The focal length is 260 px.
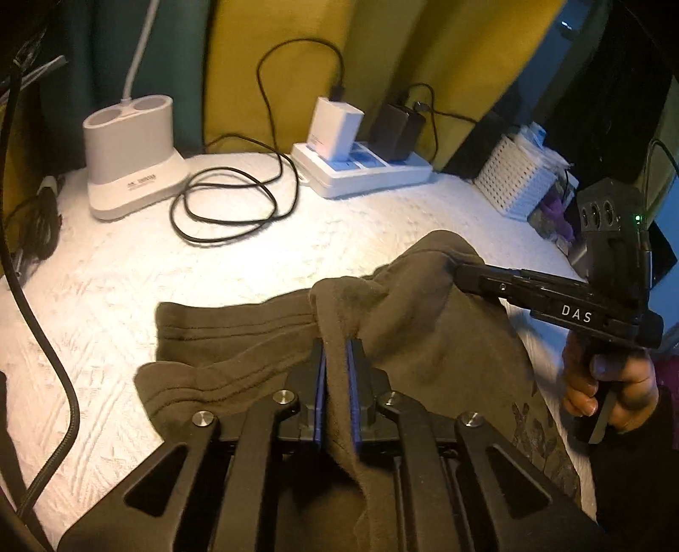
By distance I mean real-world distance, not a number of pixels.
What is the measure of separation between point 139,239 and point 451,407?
0.23 metres

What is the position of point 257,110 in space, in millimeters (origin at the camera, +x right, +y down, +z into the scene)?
(-82, -174, 217)

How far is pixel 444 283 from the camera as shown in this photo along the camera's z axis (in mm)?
169

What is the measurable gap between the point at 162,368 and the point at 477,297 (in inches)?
8.04

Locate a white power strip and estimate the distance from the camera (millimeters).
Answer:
(361, 170), 244 millimeters

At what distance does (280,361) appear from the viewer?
0.12 m

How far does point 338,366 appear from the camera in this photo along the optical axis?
103mm

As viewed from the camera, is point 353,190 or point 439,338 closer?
point 439,338

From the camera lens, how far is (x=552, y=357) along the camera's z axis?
0.20 m

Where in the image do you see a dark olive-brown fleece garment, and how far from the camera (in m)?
(263,339), 0.130 m

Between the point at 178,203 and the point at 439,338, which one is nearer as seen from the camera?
the point at 439,338

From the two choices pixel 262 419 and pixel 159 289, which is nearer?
pixel 262 419

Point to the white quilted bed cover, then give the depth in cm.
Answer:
(127, 263), 13.4 cm

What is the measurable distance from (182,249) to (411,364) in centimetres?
16.4

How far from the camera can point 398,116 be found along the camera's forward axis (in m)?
0.24

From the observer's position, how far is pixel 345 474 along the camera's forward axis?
87 millimetres

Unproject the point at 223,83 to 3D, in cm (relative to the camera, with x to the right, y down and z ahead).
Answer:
(-10.9, -18.8, 17.7)

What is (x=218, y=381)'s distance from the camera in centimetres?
10.4

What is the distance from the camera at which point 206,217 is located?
0.18m

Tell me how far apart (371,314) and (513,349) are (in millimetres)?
120
